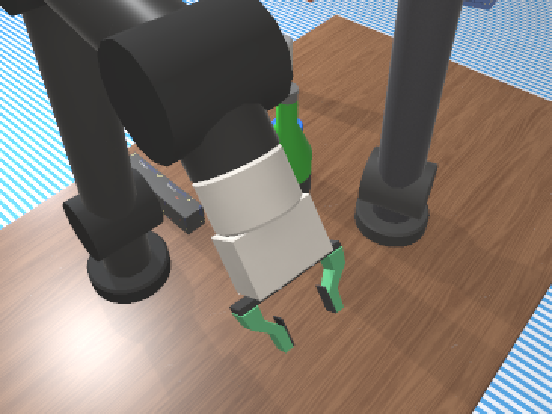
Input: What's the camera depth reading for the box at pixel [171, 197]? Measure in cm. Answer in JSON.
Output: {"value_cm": 96.3}
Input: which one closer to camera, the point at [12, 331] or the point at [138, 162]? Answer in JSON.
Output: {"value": "point at [12, 331]"}
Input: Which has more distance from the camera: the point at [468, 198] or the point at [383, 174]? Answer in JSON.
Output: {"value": "point at [468, 198]"}
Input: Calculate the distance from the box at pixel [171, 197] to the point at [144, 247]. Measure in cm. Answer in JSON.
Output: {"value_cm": 13.9}
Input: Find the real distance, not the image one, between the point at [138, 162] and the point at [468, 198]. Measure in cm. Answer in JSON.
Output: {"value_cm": 60.2}
